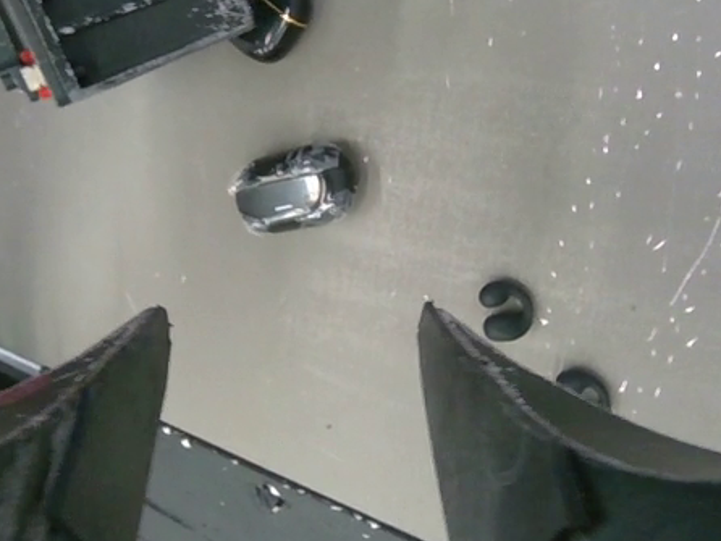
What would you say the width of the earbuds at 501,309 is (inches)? 0.7 in
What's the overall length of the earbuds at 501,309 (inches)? 1.1 in
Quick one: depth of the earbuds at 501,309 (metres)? 0.286 m
